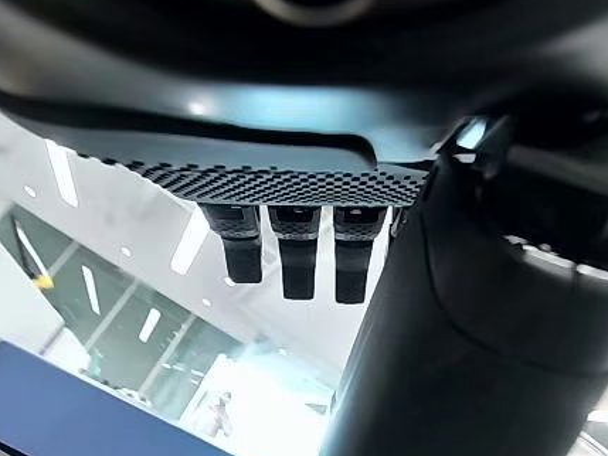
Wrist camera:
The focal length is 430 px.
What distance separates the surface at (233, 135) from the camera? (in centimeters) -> 6.4 cm.
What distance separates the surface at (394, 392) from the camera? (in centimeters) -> 6.2 cm.
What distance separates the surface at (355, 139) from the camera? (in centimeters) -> 6.4 cm.
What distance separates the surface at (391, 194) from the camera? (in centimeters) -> 9.2 cm.
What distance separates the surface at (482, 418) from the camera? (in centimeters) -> 5.8 cm.
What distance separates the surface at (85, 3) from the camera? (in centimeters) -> 5.0 cm.
